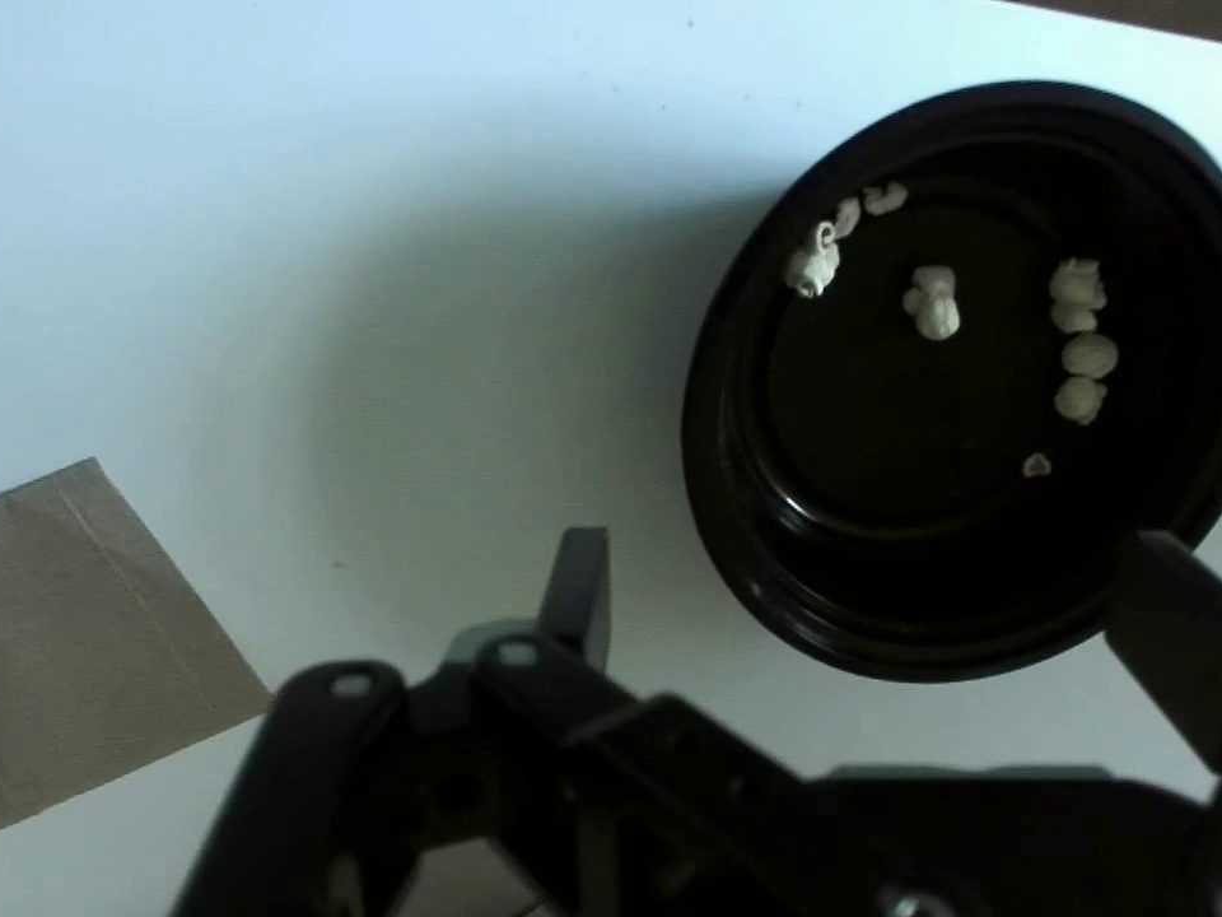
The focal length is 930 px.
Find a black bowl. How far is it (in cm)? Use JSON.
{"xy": [914, 558], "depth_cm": 33.5}
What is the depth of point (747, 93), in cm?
27.8
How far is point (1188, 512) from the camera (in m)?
0.30
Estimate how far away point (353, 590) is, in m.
0.32
